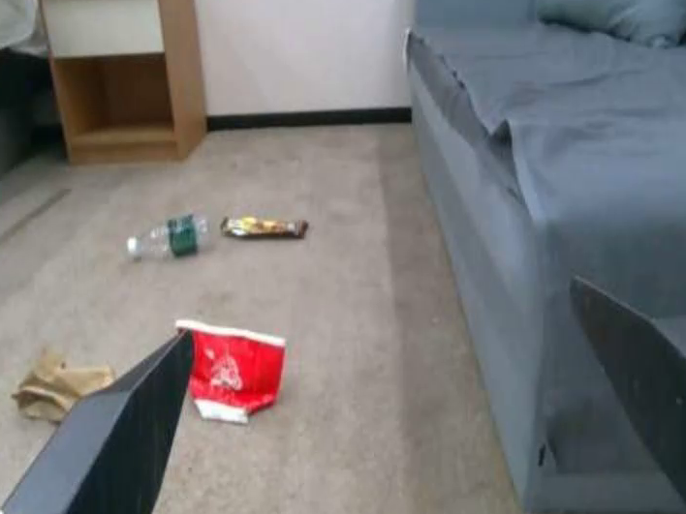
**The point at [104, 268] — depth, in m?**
1.031 m.

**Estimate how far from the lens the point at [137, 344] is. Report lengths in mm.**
816 mm.

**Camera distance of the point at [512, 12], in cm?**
150.5 cm.

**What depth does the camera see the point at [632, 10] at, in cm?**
98.0 cm.

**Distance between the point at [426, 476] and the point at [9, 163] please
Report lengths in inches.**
62.8 in.

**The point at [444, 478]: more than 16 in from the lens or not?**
Yes.

